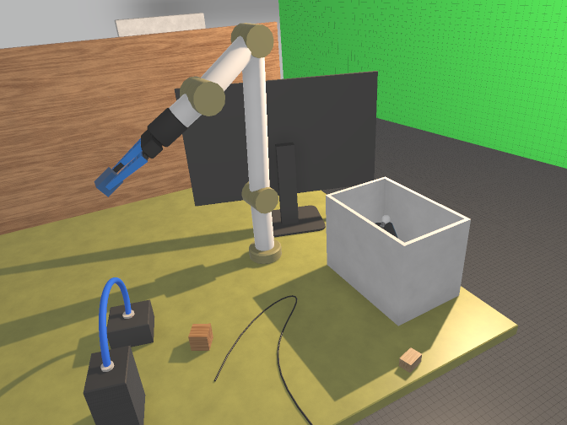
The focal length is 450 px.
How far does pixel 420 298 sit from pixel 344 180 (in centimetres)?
53.6

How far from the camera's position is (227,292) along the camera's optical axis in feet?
3.883

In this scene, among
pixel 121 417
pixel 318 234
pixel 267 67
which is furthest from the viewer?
pixel 267 67

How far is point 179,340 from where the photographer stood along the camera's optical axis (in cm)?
103.8

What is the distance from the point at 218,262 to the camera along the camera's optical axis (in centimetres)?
130.9

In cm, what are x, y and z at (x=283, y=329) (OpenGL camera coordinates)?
(0.2, -27.2, -104.0)

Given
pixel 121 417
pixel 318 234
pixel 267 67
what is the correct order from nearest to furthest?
pixel 121 417, pixel 318 234, pixel 267 67

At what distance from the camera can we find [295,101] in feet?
4.285

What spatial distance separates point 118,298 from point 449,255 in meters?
0.845

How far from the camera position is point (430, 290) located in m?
1.035

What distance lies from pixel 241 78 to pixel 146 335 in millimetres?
1056

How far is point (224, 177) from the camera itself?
4.523 feet

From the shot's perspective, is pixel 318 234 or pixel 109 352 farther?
pixel 318 234

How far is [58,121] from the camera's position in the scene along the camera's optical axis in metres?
1.486

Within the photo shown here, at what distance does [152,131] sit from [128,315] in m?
0.420

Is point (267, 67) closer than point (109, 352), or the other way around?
point (109, 352)

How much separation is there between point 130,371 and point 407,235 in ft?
2.507

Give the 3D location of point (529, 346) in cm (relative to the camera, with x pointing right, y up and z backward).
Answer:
(105.2, -57.5, -186.4)

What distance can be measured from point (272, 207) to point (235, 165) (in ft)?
0.743

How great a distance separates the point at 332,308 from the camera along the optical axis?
1.098 m

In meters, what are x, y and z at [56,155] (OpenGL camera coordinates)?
(-0.760, 0.191, -1.524)

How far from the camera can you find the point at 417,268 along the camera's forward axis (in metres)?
0.975
